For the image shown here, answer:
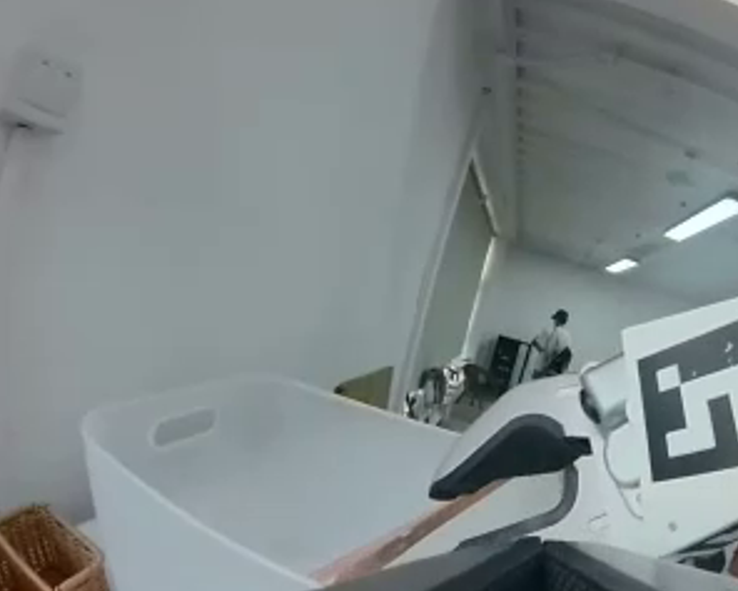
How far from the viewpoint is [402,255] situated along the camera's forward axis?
179.4 centimetres

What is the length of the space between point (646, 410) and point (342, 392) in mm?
1456

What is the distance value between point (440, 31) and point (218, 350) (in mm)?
1344

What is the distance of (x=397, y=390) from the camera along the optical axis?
2190 mm

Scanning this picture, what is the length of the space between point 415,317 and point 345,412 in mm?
1816

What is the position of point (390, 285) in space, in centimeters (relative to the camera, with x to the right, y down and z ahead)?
(9.2, -4.5, 174.2)

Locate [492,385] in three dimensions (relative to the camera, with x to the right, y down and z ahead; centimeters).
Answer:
(160.2, 120.4, 480.7)

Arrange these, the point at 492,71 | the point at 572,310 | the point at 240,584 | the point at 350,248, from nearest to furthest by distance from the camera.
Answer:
the point at 240,584 → the point at 350,248 → the point at 492,71 → the point at 572,310

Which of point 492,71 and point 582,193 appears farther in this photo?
point 582,193

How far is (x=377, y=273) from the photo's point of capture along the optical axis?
1.577 meters

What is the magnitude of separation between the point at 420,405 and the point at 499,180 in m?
2.324

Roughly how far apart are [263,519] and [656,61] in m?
2.400

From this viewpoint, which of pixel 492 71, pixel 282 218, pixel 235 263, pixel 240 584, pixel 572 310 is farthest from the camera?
pixel 572 310

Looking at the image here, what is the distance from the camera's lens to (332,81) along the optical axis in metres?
0.944

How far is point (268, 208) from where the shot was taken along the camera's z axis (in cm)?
89.7

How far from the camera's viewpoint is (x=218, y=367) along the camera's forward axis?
85.1 cm

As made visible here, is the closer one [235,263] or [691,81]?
[235,263]

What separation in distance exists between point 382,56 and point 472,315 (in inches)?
168.80

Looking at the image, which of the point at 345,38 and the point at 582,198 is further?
the point at 582,198

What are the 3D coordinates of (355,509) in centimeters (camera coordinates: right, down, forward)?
(-3.3, 26.1, 44.3)

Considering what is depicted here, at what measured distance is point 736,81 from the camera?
3.951 feet

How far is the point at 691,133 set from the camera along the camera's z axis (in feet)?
5.792

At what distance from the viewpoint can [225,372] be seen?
0.875 m
